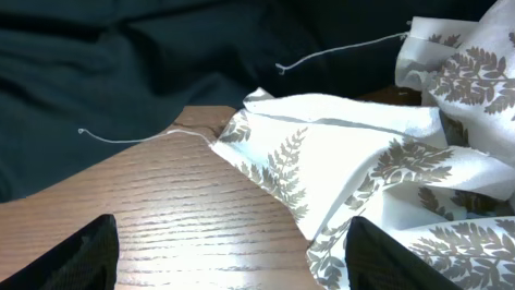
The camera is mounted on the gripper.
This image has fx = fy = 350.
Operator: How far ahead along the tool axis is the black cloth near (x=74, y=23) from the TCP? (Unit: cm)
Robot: 18.3 cm
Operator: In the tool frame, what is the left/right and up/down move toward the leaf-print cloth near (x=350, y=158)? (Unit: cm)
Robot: right 6.8 cm, down 3.7 cm
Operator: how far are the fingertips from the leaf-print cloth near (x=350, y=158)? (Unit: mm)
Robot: 130 mm
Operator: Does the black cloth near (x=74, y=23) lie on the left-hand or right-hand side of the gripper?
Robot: left
